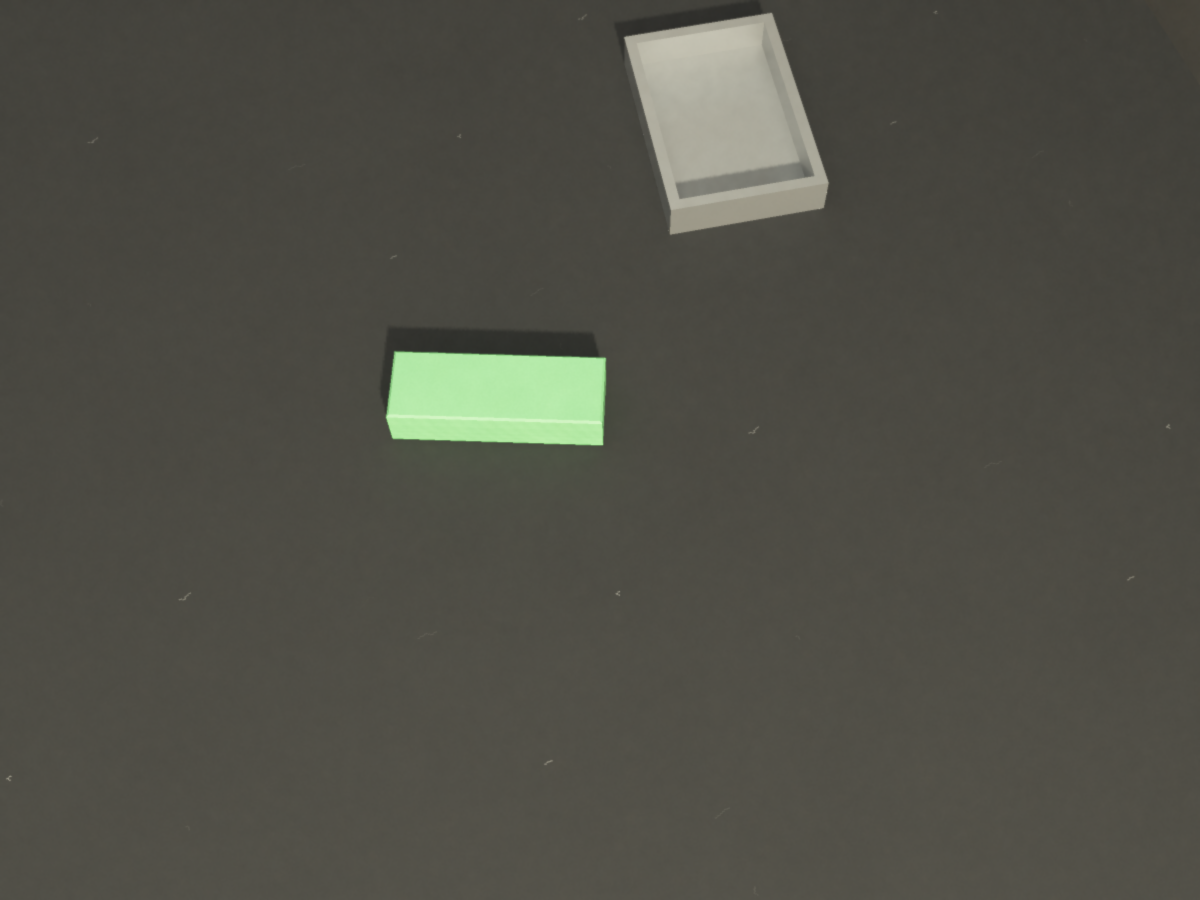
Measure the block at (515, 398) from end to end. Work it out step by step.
Physical size: about 8.1 cm
Edge pixels: (389, 394), (604, 401)
Size in pixels = sqrt((604 - 389)^2 + (401 - 394)^2) = 215 px
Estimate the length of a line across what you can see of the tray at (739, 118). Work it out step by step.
Physical size: about 6.7 cm
Edge pixels: (646, 143), (800, 102)
Size in pixels = sqrt((800 - 646)^2 + (143 - 102)^2) = 159 px
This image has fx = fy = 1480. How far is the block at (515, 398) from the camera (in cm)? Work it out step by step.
Distance = focal length * physical size / size in pixels = 1480 * 8.1 / 215 = 55.8 cm
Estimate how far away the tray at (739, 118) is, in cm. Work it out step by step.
Distance = focal length * physical size / size in pixels = 1480 * 6.7 / 159 = 62.4 cm
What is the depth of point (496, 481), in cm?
55.7
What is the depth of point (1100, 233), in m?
0.604
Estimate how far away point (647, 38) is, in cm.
63.4
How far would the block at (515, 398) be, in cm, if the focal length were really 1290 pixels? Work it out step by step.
Distance = focal length * physical size / size in pixels = 1290 * 8.1 / 215 = 48.6 cm
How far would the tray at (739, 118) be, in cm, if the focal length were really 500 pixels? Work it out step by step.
Distance = focal length * physical size / size in pixels = 500 * 6.7 / 159 = 21.1 cm
